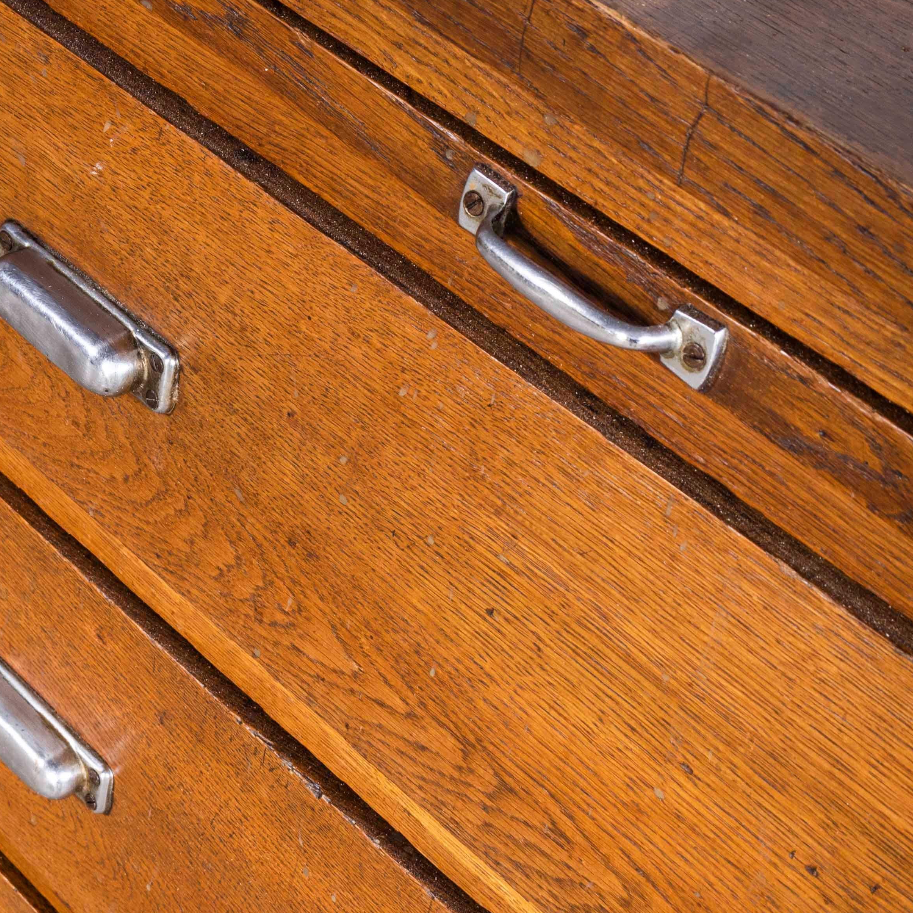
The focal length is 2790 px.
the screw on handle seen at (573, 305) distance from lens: 899 millimetres.
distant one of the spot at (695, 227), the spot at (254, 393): The spot at (254, 393).
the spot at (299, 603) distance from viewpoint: 1069 millimetres.
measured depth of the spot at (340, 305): 996 millimetres.
